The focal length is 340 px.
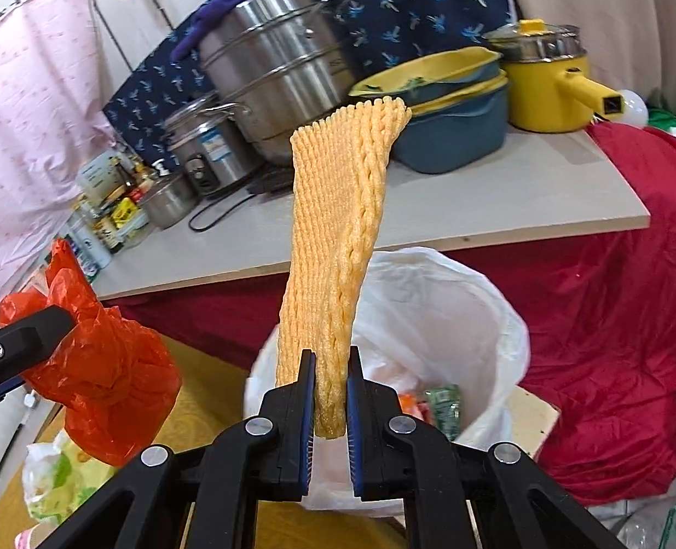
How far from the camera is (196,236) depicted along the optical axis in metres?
0.697

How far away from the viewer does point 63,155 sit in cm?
90.5

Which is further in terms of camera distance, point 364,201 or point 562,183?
point 562,183

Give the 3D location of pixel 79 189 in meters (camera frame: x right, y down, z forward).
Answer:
(-1.004, -0.336, 1.011)

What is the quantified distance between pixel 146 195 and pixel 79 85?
2.216 feet

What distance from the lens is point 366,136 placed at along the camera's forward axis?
0.393 feet

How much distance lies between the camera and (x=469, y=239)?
13.05 inches

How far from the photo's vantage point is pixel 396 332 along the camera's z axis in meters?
0.407

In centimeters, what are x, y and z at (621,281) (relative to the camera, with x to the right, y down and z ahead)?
(46.5, 1.0, 41.2)

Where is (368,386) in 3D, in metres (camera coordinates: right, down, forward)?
(0.009, 0.033, 0.096)

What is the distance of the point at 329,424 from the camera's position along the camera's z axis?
103mm

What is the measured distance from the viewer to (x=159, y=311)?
822 mm

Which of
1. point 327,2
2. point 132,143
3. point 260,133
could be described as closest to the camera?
point 327,2

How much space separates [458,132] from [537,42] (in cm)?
20.5

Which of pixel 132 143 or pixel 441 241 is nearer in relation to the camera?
pixel 441 241

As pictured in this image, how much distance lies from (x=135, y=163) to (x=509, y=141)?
1162 mm

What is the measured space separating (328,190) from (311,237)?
2.0 centimetres

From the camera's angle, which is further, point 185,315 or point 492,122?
point 185,315

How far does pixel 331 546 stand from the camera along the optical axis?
0.653 ft

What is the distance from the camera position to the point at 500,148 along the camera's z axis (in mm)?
442

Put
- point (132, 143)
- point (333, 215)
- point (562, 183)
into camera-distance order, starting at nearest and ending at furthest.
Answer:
point (333, 215) → point (562, 183) → point (132, 143)

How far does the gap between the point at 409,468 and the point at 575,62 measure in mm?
541

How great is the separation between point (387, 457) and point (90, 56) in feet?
5.120
